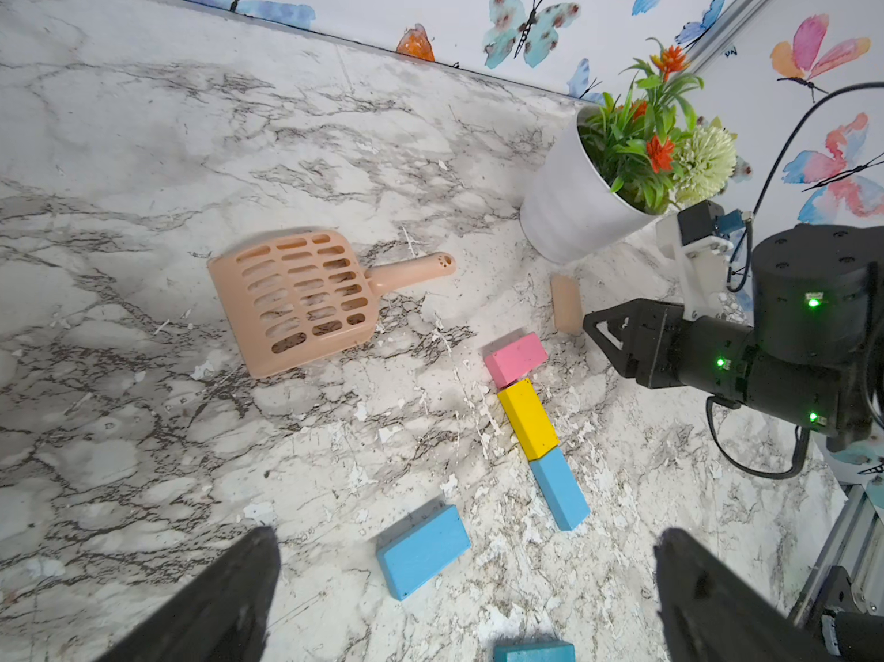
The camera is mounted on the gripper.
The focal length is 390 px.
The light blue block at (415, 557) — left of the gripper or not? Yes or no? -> Yes.
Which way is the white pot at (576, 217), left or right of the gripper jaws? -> Right.
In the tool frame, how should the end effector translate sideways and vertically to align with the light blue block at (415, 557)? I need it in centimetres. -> Left by 3.2 cm, then down by 15.1 cm.
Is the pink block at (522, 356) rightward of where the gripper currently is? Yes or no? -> Yes.
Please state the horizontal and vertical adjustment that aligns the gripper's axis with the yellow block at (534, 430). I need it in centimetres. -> Right by 6.0 cm, then down by 13.8 cm.
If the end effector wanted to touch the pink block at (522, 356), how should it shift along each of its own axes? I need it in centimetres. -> Right by 5.4 cm, then down by 9.9 cm, then forward by 24.5 cm.
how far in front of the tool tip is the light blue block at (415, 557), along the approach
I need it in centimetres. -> About 9.7 cm.
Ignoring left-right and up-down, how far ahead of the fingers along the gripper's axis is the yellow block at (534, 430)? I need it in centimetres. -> About 19.5 cm.
